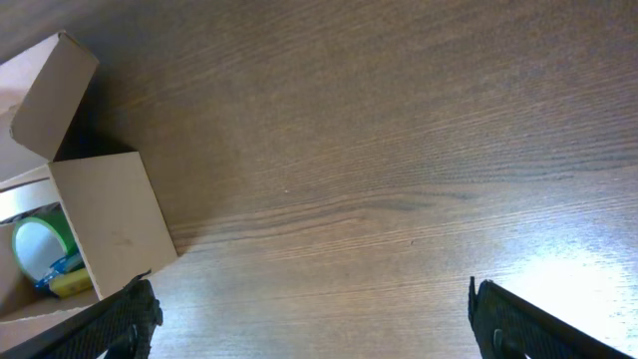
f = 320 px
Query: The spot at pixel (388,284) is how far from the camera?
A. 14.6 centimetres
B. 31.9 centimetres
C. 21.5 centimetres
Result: B. 31.9 centimetres
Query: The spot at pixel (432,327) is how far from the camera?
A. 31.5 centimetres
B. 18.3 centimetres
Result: A. 31.5 centimetres
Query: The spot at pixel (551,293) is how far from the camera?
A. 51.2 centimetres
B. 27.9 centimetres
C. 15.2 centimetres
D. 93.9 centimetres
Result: B. 27.9 centimetres
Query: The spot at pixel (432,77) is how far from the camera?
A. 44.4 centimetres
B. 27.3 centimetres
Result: B. 27.3 centimetres
